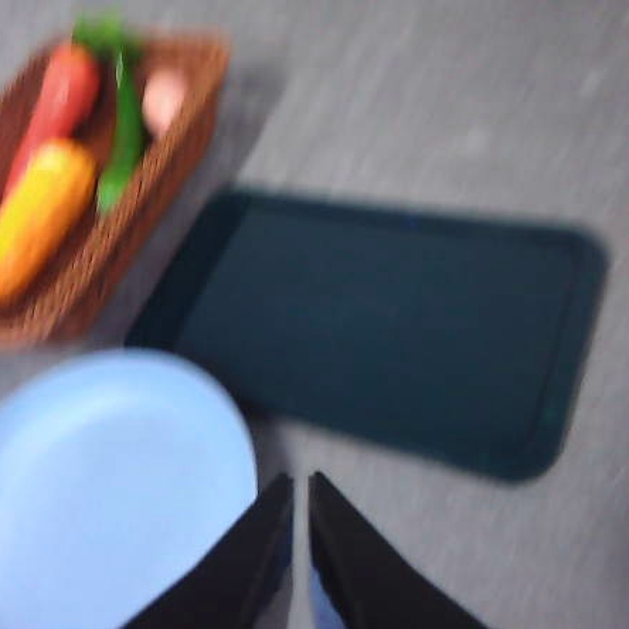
Q1. Moving the flat black tray at (387,327) toward the corn at (33,221): up or down, as seen in the picture? Format: JSON
A1. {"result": "up"}

Q2. The light-blue plate at (82,503) doesn't move. Which way, right or left, does the flat black tray at (387,327) need to travel in the image to reach it? Format: JSON
A2. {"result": "left"}

Q3. Which vertical direction in the frame gets the light-blue plate at (82,503) over to the corn at (33,221)? Format: JSON
A3. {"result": "up"}

